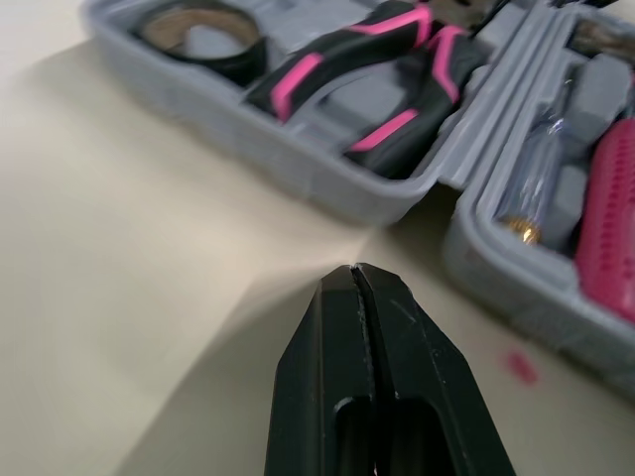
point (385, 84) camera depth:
13.6 centimeters
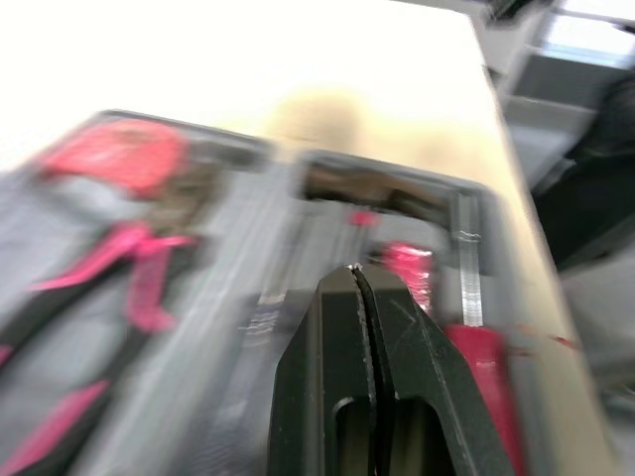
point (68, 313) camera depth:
13.4 centimeters
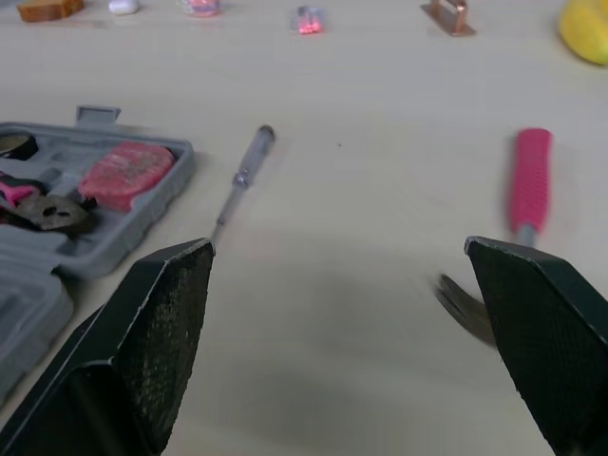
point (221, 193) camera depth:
25.4 centimeters
